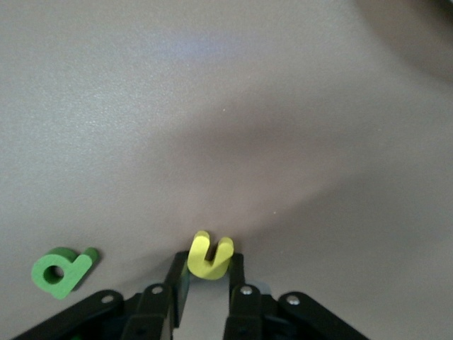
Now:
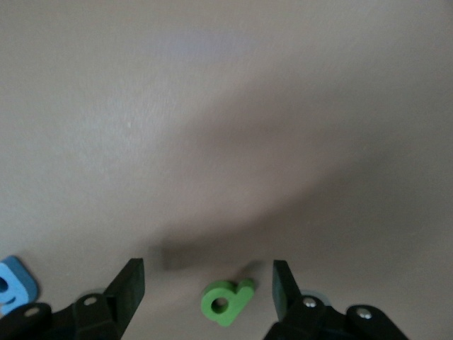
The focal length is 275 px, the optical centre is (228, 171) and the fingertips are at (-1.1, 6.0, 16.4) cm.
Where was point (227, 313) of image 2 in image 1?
[62, 284]
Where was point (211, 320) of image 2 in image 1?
[44, 291]
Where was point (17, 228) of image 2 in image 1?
out of view
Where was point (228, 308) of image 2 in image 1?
[63, 278]
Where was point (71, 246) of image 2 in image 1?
out of view
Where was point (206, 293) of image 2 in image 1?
[38, 259]
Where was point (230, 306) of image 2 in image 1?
[65, 276]
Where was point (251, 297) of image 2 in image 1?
[89, 267]
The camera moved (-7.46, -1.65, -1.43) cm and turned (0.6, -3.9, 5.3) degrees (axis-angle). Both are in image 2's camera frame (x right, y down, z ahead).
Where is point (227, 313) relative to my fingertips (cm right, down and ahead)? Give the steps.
Match in image 1: (62, 284)
Lens distortion: small
Without the rotation = (62, 284) rotated by (-0.6, 3.9, -5.3) degrees = (97, 297)
Parallax in x = 97 - 227 = -130 px
Pixels from centre = 97 - 228 = -131 px
Depth = (focal length × move right - pixels from centre × move ahead) / parallax = (275 × (-7.46) - (-131) × (-1.43)) / (-130) = (-2051.5 - 187.33) / (-130) = -2238.83 / (-130) = 17.2 cm
Right of the camera = (x - centre x) × depth / focal length = (227 - 228) × 17.2 / 275 = -0.1 cm
Down from the camera = (y - centre y) × depth / focal length = (313 - 171) × 17.2 / 275 = 8.9 cm
From the fingertips = (right, down, depth) - fingertips = (-0.1, 8.9, 17.2) - (-1.1, 6.0, 16.4) = (1.0, 2.9, 0.8) cm
Between the fingers? no
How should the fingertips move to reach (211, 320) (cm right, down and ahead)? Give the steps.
Match in image 1: (44, 291)
Lens distortion: small
Without the rotation = (44, 291) rotated by (-0.6, 3.9, -5.3) degrees = (80, 305)
Parallax in x = 80 - 211 = -131 px
Pixels from centre = 80 - 228 = -148 px
Depth = (focal length × move right - pixels from centre × move ahead) / parallax = (275 × (-7.46) - (-148) × (-1.43)) / (-131) = (-2051.5 - 211.64) / (-131) = -2263.14 / (-131) = 17.3 cm
Right of the camera = (x - centre x) × depth / focal length = (211 - 228) × 17.3 / 275 = -1.1 cm
Down from the camera = (y - centre y) × depth / focal length = (320 - 171) × 17.3 / 275 = 9.4 cm
From the fingertips = (right, down, depth) - fingertips = (-1.1, 9.4, 17.3) - (-1.1, 6.0, 16.4) = (0.0, 3.4, 0.9) cm
Between the fingers? no
